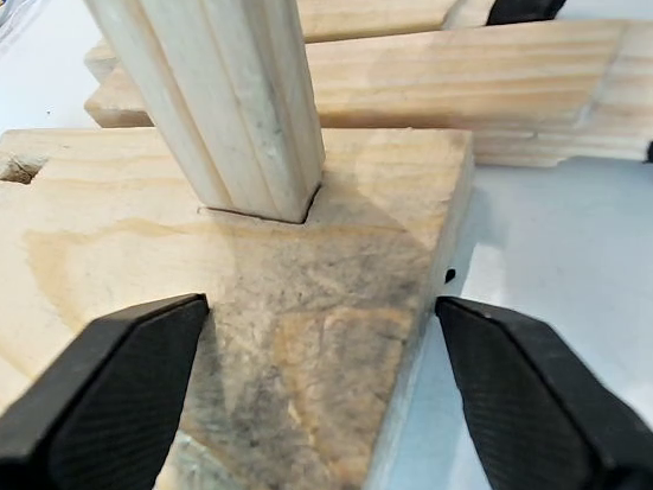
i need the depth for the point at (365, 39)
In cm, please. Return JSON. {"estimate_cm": 15.5}
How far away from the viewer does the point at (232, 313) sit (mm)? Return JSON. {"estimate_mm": 95}
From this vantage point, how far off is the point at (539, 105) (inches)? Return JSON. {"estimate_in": 4.4}
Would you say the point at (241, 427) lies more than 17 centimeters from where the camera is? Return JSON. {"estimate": false}
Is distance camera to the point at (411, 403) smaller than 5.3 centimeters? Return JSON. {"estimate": false}
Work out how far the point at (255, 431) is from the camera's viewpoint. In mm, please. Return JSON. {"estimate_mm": 78}
